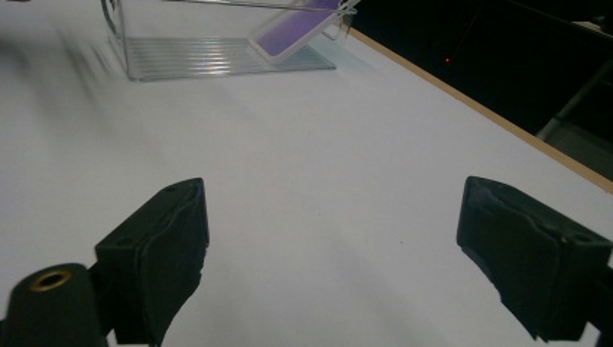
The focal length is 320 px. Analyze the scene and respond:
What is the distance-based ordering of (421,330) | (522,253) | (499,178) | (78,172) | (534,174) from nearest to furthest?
(522,253) → (421,330) → (78,172) → (499,178) → (534,174)

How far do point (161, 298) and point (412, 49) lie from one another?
6.208 feet

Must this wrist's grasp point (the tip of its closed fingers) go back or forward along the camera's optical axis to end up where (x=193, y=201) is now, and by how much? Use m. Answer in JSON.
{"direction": "back", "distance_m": 0.032}

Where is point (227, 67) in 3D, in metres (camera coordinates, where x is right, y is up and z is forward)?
(-0.086, 0.116, 0.343)

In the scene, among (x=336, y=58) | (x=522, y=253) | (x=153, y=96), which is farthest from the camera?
(x=336, y=58)

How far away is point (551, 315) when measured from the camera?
6.5cm

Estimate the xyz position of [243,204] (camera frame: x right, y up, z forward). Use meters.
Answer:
(-0.041, -0.021, 0.206)

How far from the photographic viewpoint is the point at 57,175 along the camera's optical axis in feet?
0.61

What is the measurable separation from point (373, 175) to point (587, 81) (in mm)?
1511

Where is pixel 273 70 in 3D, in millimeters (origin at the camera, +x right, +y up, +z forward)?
(-37, 120, 366)

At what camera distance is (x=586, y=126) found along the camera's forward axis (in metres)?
1.33

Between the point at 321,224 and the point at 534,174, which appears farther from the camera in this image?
the point at 534,174

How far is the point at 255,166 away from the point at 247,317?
4.41 inches

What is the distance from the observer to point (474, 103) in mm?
508

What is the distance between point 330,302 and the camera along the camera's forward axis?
6.69 inches

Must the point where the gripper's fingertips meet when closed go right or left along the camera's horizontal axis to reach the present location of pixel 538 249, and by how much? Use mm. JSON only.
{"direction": "right", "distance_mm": 41}

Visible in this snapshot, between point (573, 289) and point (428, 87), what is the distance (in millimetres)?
436

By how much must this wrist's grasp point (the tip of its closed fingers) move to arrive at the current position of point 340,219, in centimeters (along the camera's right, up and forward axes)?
(1.5, -2.5, 10.5)

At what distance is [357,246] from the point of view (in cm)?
20.4

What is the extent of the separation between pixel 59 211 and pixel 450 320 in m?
0.23

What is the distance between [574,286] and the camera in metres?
0.06

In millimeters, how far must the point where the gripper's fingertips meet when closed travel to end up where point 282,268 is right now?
84

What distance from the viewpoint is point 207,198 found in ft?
0.67

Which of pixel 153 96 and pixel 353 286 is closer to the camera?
pixel 353 286

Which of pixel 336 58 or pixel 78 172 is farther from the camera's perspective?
pixel 336 58

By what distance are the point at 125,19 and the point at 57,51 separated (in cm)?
8.6

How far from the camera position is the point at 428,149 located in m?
0.32
